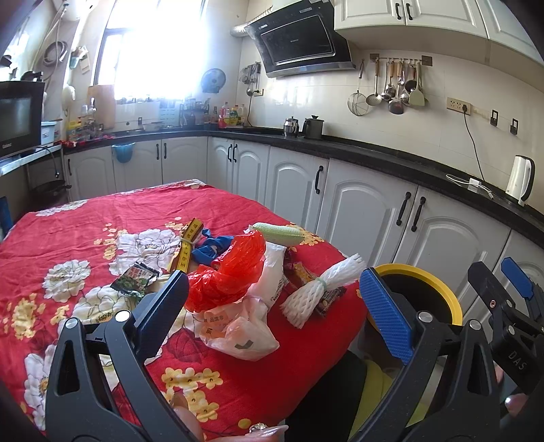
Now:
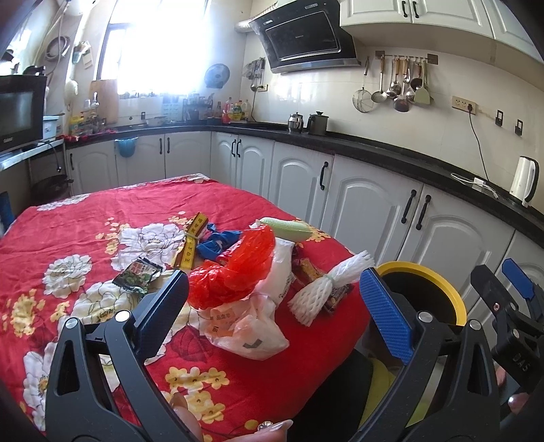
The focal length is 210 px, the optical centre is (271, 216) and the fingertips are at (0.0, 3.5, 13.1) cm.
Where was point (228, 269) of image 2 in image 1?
[220, 274]
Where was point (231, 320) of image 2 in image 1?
[224, 322]
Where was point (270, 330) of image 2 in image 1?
[261, 332]
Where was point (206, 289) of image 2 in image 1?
[199, 292]
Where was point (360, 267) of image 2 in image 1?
[351, 270]
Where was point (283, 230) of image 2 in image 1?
[275, 235]
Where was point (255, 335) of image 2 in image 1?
[246, 336]
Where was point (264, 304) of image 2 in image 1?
[255, 307]
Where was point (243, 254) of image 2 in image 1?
[235, 259]
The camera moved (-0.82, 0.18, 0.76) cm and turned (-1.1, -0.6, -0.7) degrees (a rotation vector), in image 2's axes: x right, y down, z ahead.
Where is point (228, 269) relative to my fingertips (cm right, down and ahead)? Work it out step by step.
Match in image 1: (220, 274)
Lens distortion: small
Without the rotation = (220, 274) rotated by (1.1, 0.6, 0.7) degrees = (222, 269)
Shift in x = 222 - 228 = -6 px, too small to triangulate
Estimated depth ≈ 19.7 cm
Right of the camera ≈ -4.2 cm
Down from the camera ≈ 5.2 cm
From the fingertips = (right, down, depth) - fingertips = (-4.2, 5.2, 19.7) - (0.0, 3.5, 13.1) = (-4.2, 1.7, 6.6) cm
Is that point where the fingertips would close? no
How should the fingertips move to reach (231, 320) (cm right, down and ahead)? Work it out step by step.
Match in image 1: (224, 322)
Lens distortion: too large to triangulate
Estimated depth ≈ 19.1 cm
Right of the camera ≈ -4.1 cm
Down from the camera ≈ 10.5 cm
From the fingertips = (right, down, depth) - fingertips = (-4.1, 10.5, 19.1) - (0.0, 3.5, 13.1) = (-4.1, 7.0, 6.0) cm
Is that point where the fingertips would close? no
